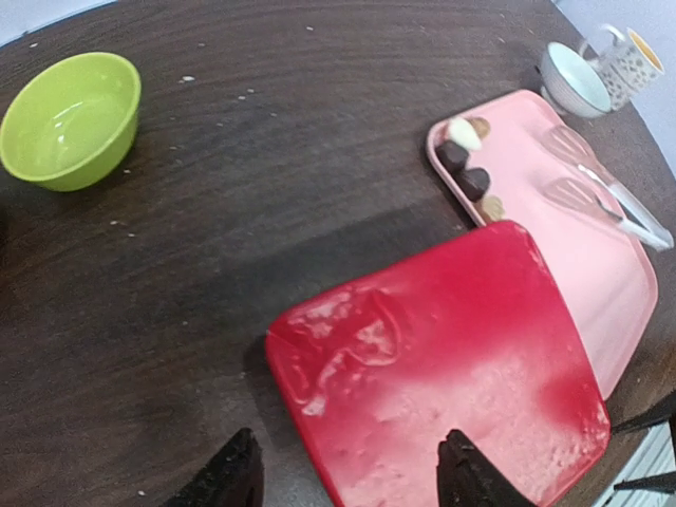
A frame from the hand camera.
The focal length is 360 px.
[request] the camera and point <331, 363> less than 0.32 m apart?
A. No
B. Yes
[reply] B
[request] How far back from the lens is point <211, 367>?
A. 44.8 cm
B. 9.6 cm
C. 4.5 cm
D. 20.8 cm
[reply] D
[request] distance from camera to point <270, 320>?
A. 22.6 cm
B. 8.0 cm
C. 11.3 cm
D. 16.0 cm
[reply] A
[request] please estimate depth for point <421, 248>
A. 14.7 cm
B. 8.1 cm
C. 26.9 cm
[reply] C
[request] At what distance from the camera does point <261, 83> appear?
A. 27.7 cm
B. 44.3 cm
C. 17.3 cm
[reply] A
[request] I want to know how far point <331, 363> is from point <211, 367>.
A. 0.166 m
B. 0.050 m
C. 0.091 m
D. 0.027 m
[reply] C
